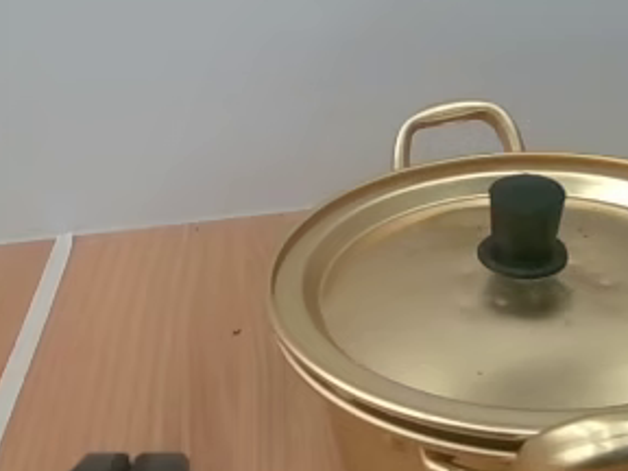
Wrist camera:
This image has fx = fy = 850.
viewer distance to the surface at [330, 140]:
484mm
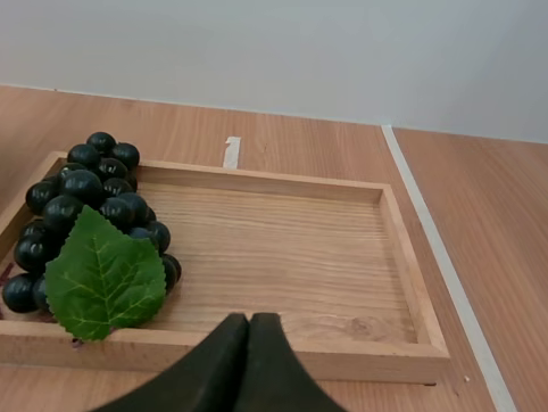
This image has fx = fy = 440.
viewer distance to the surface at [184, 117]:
456mm
